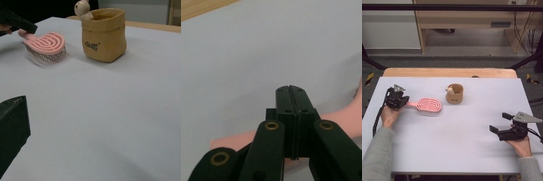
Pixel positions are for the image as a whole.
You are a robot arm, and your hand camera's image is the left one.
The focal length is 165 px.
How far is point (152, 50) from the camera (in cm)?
31.5
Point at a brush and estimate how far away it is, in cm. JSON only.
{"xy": [47, 43], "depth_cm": 34.1}
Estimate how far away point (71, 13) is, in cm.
158.2
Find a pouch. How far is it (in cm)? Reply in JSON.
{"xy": [104, 37], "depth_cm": 27.0}
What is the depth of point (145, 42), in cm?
34.5
